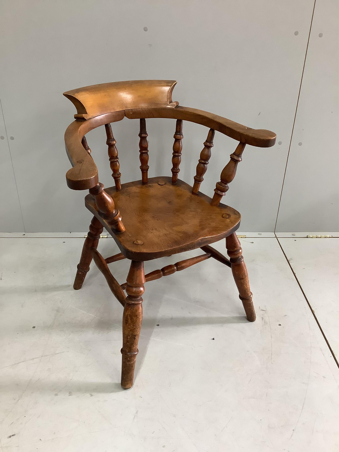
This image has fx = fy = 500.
From one end to the other, the wooden armchair at x=154, y=197 is roughly 89 cm.
Measured across, the chair back rail at x=143, y=109 comes to 62 cm.
Taking depth into account, the chair back rail at x=143, y=109 and the wooden armchair at x=154, y=197 are 28 cm apart.
The real width of the wooden armchair at x=154, y=197 is roughly 58 cm.
Along the camera's viewing axis, the chair back rail at x=143, y=109 is 156 cm out.
